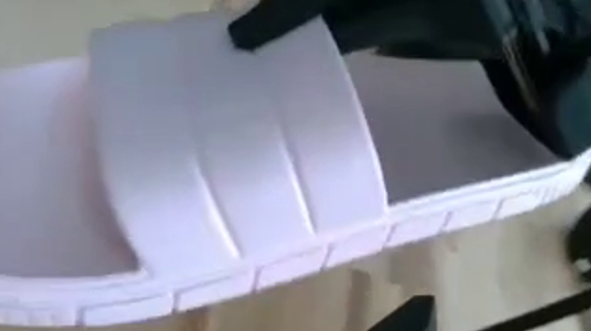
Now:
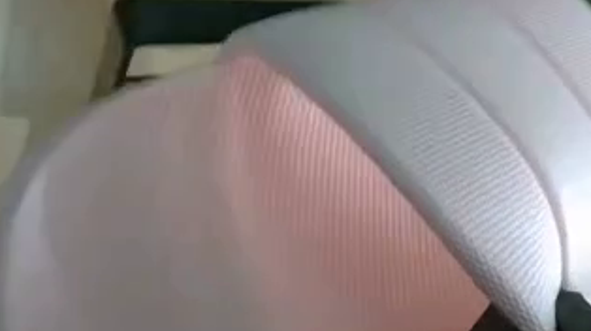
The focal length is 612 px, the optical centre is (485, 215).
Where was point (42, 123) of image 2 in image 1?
[407, 291]
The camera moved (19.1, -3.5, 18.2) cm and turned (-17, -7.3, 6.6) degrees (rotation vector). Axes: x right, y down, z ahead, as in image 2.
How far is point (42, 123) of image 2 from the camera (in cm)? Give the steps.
Same point in image 1: (407, 291)
Lens distortion: too large to triangulate
Depth ~ 26.1 cm
